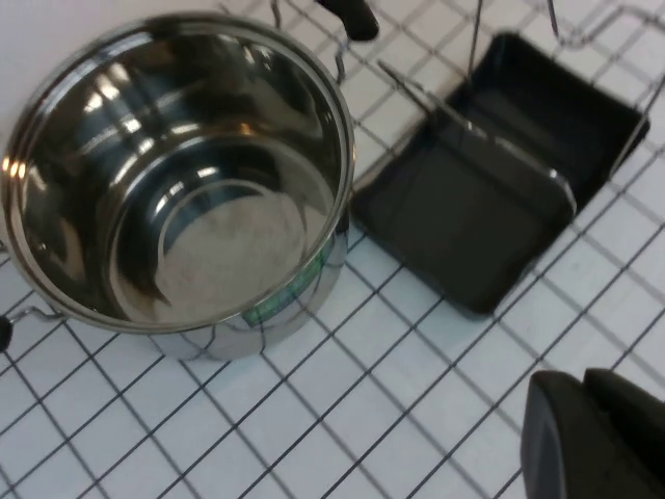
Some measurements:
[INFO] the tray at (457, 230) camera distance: 0.513 meters
